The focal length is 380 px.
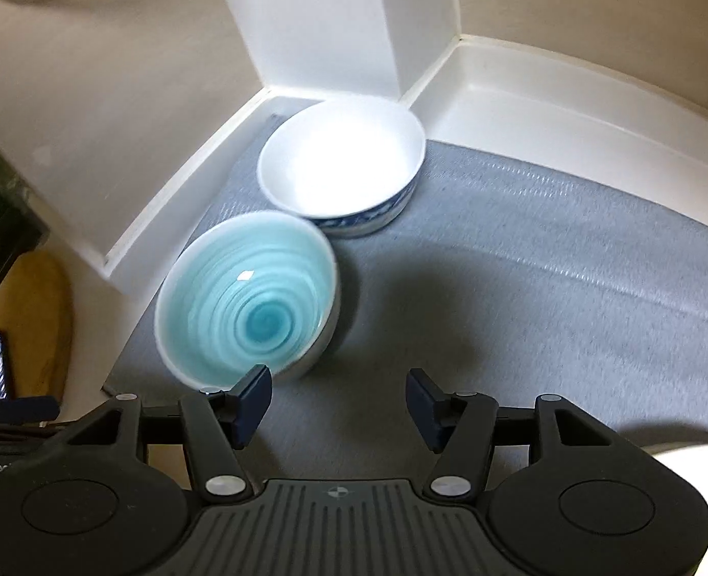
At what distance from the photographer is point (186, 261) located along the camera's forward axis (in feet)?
0.811

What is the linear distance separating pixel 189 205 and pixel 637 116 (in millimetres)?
439

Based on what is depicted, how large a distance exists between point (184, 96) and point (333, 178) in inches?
5.87

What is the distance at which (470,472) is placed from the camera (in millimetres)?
62

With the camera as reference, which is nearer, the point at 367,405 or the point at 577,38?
the point at 367,405

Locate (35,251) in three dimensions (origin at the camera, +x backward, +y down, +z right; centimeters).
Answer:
(-36.4, -4.6, -40.8)

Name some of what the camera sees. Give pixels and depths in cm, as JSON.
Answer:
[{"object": "grey mat", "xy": [522, 270], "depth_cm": 24.4}]

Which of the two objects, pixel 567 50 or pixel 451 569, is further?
pixel 567 50

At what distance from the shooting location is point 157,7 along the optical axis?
206 millimetres

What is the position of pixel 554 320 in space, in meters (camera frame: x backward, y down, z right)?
(-0.223, 0.021, 0.130)

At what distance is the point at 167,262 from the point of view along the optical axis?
1.016 ft

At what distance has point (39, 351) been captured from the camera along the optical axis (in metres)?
0.284

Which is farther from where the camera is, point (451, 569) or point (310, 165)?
point (310, 165)

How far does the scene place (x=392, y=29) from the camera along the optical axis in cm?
23.3

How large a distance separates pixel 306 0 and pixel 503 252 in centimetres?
24.1

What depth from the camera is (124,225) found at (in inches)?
10.72

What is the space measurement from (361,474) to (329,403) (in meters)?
0.049

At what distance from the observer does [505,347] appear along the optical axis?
223 millimetres
